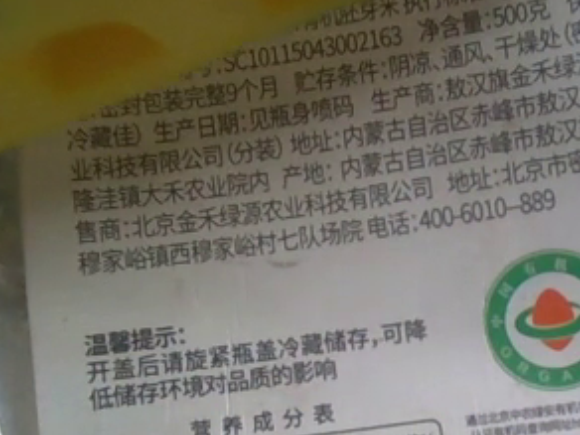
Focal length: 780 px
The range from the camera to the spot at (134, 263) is 7 centimeters.
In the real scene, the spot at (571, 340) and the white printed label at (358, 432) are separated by 2 centimeters, point to point.
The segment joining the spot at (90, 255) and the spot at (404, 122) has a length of 3 centimeters.
